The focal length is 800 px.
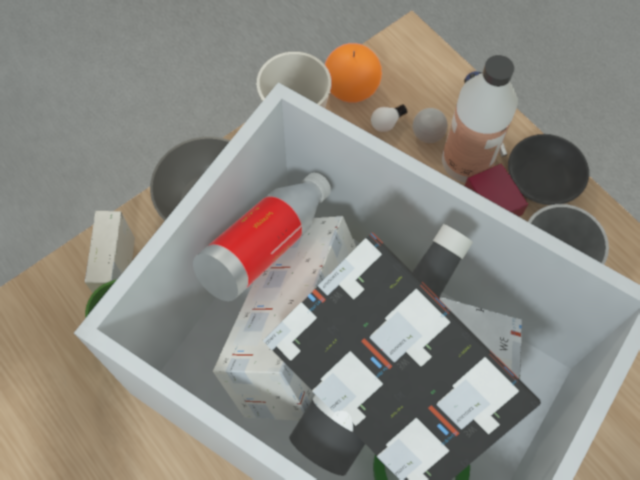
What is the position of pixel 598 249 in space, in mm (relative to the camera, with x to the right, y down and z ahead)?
(293, 10, 846)

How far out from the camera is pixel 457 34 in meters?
1.852

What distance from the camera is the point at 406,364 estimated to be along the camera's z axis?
2.164 feet

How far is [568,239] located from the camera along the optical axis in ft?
2.923

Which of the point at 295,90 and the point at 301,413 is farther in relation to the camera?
the point at 295,90

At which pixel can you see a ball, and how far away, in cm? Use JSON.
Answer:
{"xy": [430, 125], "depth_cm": 96.3}

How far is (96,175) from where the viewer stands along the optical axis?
1701mm

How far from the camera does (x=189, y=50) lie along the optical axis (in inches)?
72.11

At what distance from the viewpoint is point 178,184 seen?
0.963m

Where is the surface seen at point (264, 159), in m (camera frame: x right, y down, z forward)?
(-0.056, -0.081, 0.812)

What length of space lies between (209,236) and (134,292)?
115mm

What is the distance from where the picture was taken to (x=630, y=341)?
0.668 metres

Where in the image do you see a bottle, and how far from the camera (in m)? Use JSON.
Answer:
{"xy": [480, 120], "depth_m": 0.854}

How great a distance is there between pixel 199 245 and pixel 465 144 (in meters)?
0.327

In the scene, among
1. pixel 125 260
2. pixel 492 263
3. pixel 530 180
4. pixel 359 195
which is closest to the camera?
pixel 492 263

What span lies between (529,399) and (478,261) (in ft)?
0.623

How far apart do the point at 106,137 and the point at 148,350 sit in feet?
3.371

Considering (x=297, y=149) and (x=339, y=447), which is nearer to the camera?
(x=339, y=447)

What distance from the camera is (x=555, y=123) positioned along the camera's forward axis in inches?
69.11
